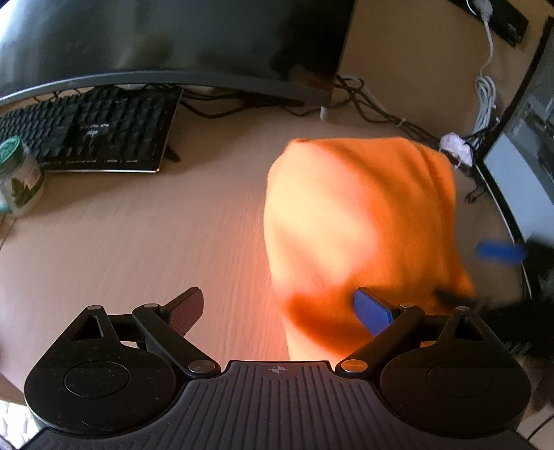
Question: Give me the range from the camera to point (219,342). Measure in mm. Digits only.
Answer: 187

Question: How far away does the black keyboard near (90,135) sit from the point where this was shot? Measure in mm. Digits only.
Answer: 253

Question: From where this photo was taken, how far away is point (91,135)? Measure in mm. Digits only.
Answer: 253

